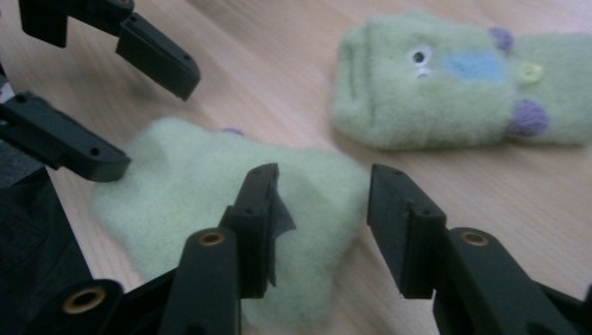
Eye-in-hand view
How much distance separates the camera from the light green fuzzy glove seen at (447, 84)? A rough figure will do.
123 millimeters
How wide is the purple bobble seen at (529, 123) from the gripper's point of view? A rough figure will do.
13 millimeters
